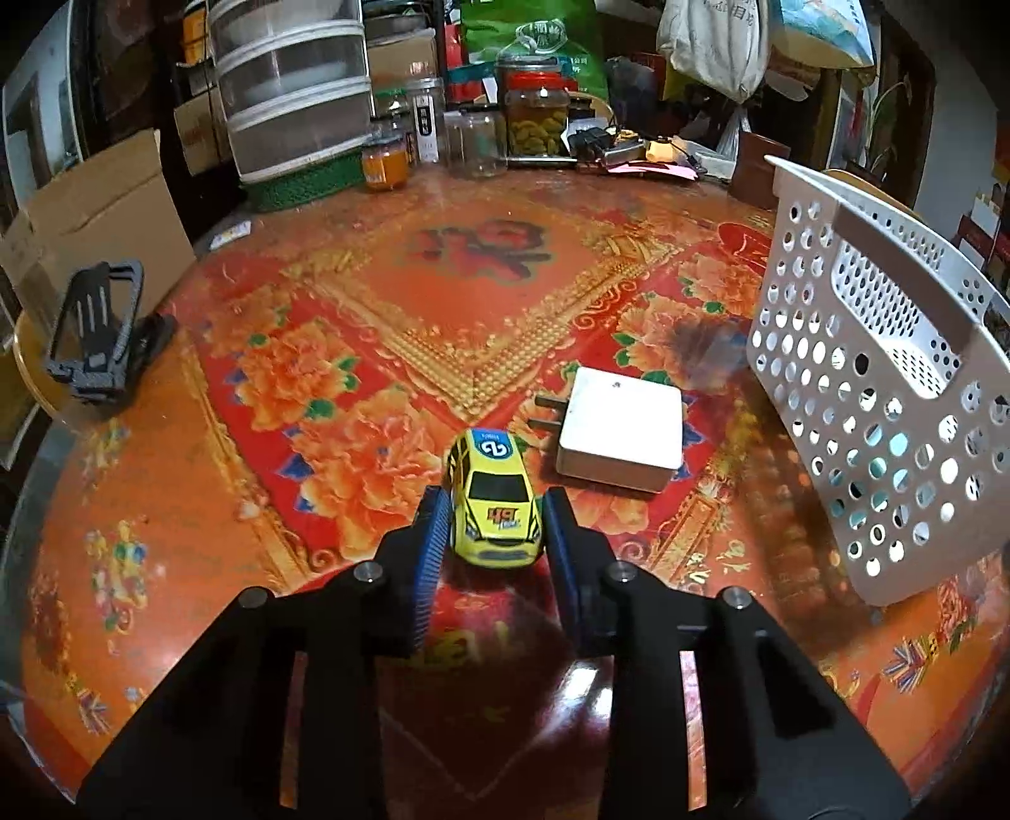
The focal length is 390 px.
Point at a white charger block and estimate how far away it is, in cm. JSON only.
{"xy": [622, 428], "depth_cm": 14.3}
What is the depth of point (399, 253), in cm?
31.9
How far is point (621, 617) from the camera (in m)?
0.065
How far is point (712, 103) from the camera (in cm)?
61.8
